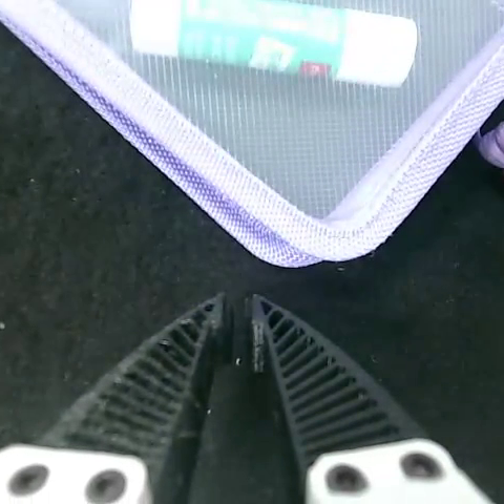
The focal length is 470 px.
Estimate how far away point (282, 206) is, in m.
0.148
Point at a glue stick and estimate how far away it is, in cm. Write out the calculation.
Position in the image: (301, 39)
Opposite edges: (130, 16), (414, 54)
Apparent size = √((414 - 130)² + (54 - 16)²) = 287 px
True size ≈ 10.0 cm
Distance = focal length × true size / apparent size = 470 × 10.0 / 287 = 16.4 cm
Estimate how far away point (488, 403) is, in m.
0.173
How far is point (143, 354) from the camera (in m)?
0.113
